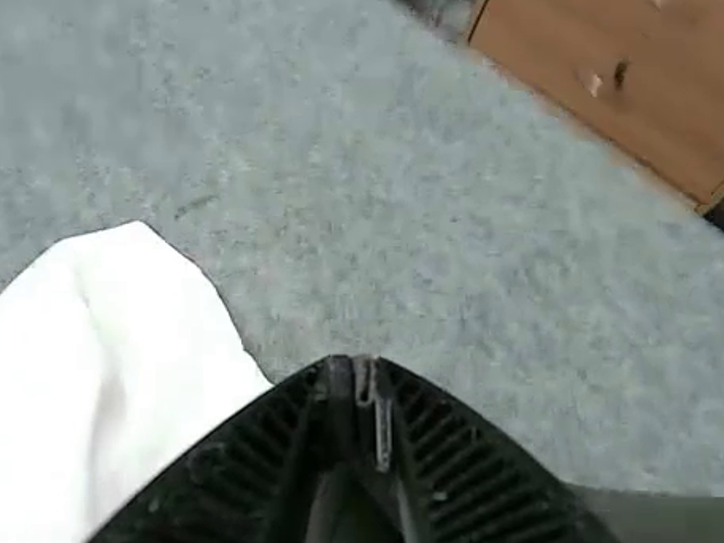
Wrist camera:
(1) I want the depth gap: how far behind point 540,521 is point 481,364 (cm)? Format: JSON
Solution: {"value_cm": 26.3}
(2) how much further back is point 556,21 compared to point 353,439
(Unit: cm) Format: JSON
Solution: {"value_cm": 98.4}
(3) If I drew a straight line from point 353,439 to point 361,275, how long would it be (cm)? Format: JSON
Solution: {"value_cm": 24.9}
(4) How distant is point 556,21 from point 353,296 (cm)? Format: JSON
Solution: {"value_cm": 89.8}
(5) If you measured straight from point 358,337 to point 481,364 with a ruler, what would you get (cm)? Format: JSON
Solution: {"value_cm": 6.2}
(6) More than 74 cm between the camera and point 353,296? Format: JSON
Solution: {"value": false}
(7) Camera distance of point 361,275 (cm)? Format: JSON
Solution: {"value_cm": 37.2}
